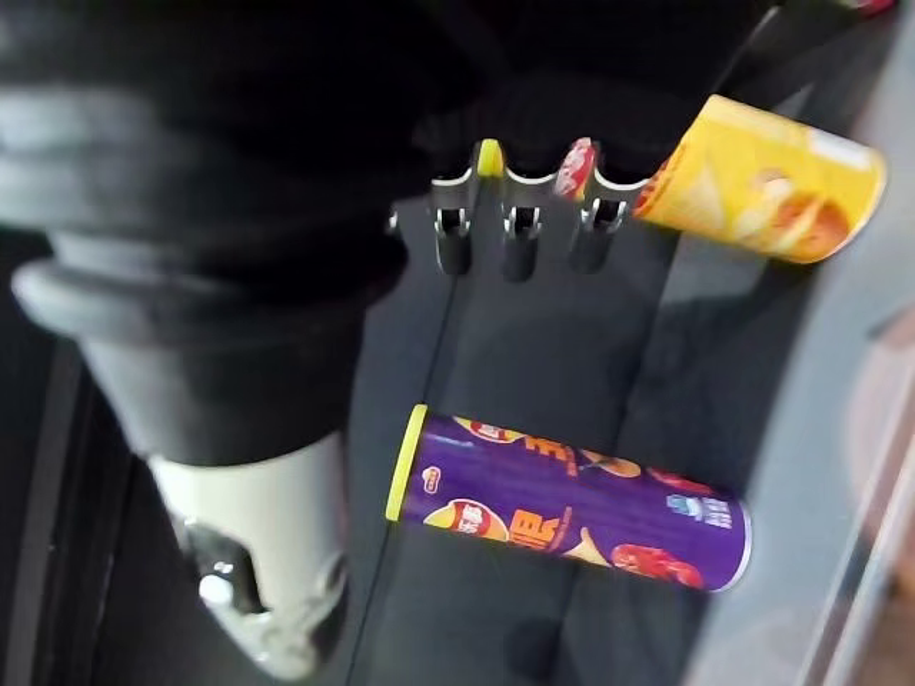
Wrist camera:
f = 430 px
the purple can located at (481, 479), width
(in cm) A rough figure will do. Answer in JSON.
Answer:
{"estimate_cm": 5}
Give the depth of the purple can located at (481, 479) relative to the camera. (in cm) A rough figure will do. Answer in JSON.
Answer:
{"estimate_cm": 21}
